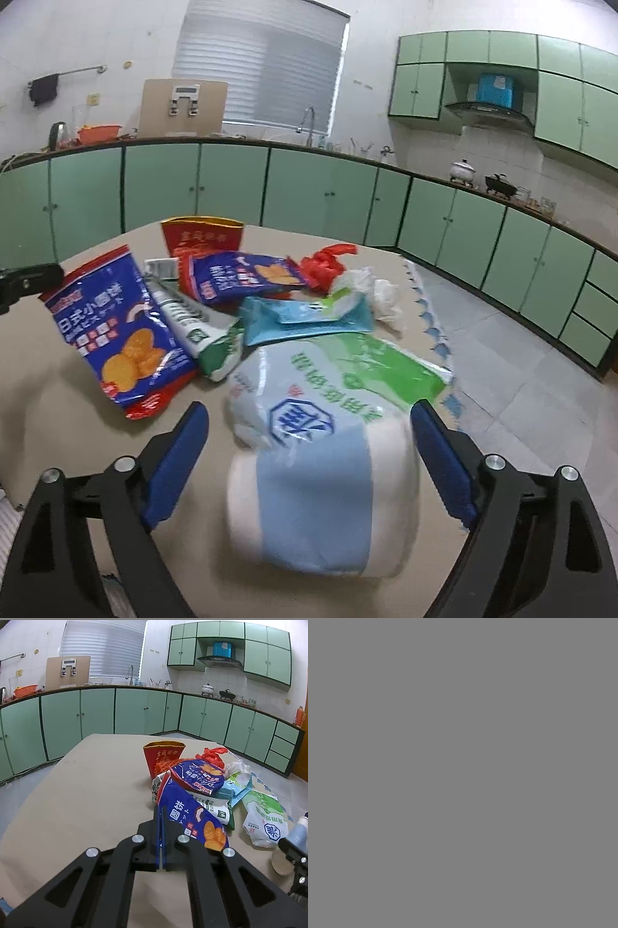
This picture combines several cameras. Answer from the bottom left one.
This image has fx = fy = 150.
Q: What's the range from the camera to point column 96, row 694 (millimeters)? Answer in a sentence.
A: Seen from the camera, point column 96, row 694 lies at a depth of 1326 millimeters.
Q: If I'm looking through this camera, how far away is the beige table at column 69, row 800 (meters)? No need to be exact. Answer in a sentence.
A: Looking through the camera, the beige table at column 69, row 800 is about 0.23 meters away.
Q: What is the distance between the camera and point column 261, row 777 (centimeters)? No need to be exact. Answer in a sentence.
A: Point column 261, row 777 is at a depth of 144 centimeters.
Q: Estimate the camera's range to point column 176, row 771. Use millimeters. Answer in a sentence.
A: In camera coordinates, point column 176, row 771 has a depth of 256 millimeters.
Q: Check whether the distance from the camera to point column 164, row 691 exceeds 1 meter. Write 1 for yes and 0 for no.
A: 1
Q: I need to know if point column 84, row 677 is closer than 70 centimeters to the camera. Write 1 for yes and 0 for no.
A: 0
